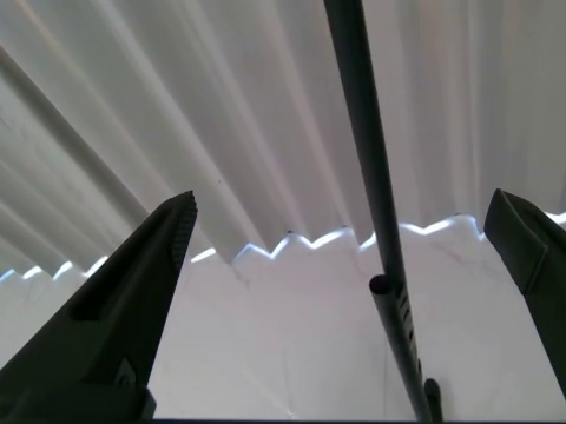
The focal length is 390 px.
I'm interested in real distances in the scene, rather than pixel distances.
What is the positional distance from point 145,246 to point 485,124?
91.9 centimetres

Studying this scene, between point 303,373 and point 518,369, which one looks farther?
point 303,373

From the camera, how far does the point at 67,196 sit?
1280mm

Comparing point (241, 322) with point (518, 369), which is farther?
point (241, 322)

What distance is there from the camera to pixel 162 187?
1201mm

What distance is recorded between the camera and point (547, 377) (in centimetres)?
83.8

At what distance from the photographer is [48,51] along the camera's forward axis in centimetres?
91.2

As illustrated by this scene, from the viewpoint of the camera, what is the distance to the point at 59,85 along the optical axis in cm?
98.2

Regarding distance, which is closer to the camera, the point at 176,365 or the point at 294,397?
the point at 294,397

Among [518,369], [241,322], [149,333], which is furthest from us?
[241,322]

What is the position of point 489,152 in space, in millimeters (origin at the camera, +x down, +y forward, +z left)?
(-155, 957, -540)

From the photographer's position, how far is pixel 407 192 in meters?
1.115

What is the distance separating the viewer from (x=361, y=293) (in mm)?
1153

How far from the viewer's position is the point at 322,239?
4.301 feet

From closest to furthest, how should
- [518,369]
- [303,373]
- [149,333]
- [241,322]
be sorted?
[149,333], [518,369], [303,373], [241,322]

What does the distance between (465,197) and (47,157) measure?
1231mm

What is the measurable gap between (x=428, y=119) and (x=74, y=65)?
84.8cm

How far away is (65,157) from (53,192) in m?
0.198

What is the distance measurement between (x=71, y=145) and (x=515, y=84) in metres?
1.175

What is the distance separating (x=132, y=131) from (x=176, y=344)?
0.661 metres

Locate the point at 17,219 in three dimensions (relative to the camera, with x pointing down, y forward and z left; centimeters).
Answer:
(2.8, 143.3, 95.0)

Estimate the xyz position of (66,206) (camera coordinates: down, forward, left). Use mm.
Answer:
(-17, 1329, 721)

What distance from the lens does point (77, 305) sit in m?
0.147
